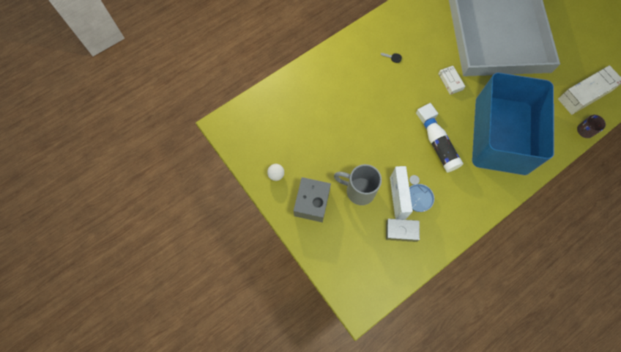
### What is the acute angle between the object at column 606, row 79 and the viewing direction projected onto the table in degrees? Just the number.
59

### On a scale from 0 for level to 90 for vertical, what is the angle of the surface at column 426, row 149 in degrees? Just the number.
0

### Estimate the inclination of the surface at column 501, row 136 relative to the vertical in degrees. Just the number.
90

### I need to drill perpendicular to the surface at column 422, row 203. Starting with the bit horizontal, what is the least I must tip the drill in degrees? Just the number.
90

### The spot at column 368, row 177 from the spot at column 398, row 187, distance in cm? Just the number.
9

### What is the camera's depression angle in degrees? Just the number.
71

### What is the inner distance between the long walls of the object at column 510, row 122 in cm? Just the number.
14

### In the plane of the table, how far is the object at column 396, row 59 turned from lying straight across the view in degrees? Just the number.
18

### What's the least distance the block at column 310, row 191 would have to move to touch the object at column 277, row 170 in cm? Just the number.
5

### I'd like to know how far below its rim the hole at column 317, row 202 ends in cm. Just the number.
2

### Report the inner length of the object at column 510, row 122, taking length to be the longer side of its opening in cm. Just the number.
20

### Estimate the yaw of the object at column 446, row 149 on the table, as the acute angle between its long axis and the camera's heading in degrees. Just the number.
23

